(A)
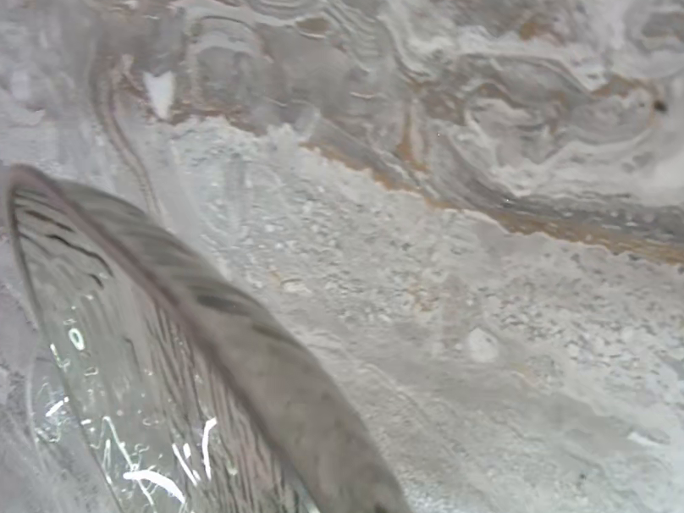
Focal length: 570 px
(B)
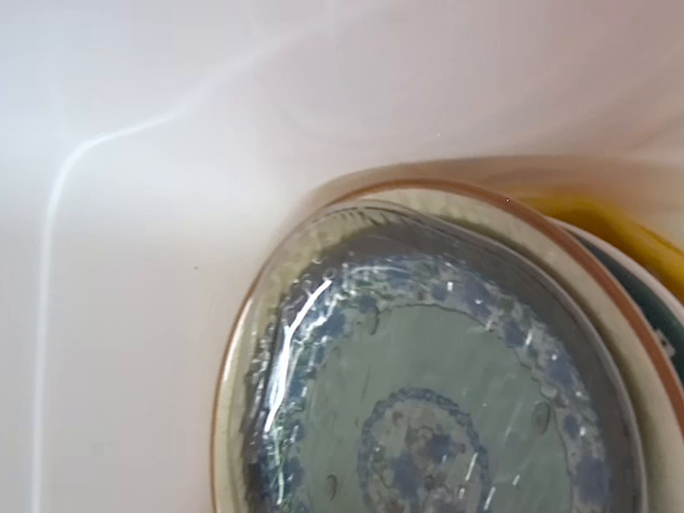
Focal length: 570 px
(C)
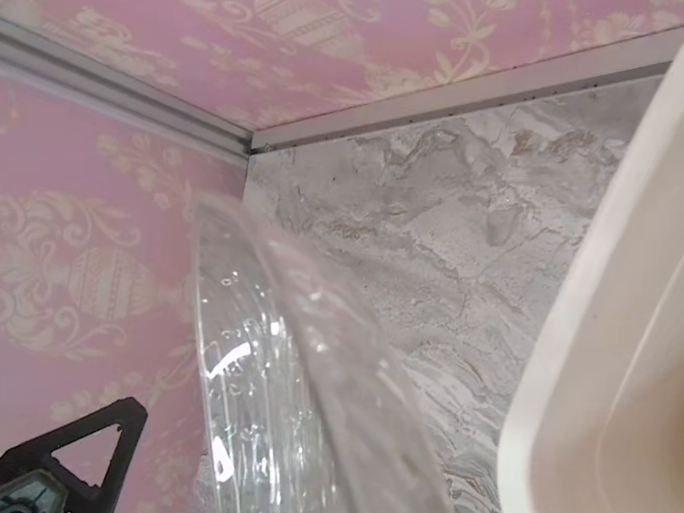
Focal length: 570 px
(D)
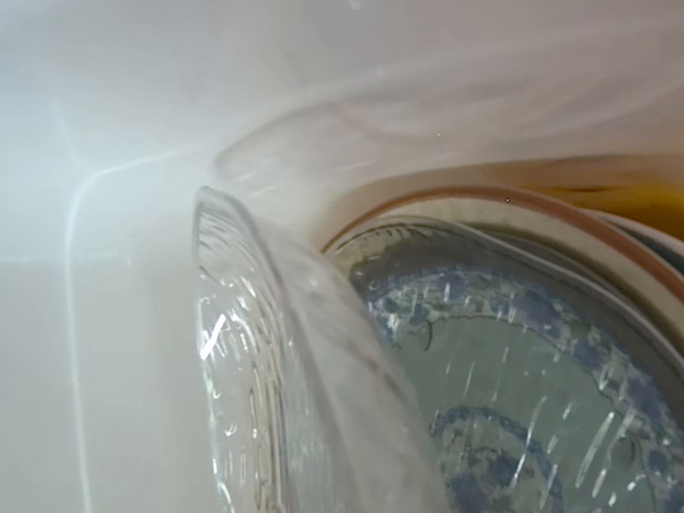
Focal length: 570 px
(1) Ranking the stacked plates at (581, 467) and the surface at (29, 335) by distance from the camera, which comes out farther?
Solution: surface at (29, 335)
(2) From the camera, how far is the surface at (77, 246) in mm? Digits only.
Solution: 175
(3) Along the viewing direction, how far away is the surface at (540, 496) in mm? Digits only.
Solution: 155
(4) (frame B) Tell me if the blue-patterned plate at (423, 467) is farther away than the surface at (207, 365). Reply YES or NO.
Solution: NO
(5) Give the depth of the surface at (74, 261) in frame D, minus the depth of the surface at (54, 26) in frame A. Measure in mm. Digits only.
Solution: -148
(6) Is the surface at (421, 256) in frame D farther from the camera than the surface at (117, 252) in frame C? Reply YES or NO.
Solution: NO
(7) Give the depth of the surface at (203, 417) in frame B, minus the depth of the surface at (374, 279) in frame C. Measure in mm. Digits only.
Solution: -312
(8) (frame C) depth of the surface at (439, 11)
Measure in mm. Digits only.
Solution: 443
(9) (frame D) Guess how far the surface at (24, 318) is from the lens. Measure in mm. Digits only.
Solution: 170
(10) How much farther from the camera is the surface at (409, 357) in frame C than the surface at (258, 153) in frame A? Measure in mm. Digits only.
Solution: 258
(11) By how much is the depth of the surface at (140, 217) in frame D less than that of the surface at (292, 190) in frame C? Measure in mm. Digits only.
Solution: 513
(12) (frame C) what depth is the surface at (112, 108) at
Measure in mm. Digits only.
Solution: 751
